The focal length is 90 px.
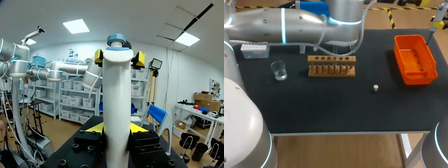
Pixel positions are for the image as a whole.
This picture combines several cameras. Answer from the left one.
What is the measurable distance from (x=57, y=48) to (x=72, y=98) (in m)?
2.270

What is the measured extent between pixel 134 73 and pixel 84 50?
184.1 cm

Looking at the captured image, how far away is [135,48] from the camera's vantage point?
273.4 cm

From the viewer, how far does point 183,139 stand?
0.854 m

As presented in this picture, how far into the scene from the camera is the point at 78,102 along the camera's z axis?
7.394 ft

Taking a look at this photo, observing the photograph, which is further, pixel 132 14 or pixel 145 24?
pixel 145 24

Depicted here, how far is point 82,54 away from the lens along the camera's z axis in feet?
9.515

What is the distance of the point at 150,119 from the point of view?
6.667 ft

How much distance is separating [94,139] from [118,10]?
2.066 meters

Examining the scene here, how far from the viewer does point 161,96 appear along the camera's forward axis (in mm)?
2559

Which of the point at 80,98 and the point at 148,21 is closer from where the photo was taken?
the point at 148,21

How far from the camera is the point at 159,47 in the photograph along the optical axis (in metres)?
2.658

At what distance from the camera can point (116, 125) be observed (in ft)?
0.230

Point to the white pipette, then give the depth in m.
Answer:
(116, 106), 0.072 m

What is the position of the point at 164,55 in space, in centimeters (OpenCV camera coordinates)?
(172.3, -96.4, 262.9)

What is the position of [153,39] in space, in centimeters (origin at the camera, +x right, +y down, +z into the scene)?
(121.4, -135.1, 235.0)

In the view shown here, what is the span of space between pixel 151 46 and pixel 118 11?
1702mm

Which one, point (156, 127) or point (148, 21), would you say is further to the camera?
point (156, 127)
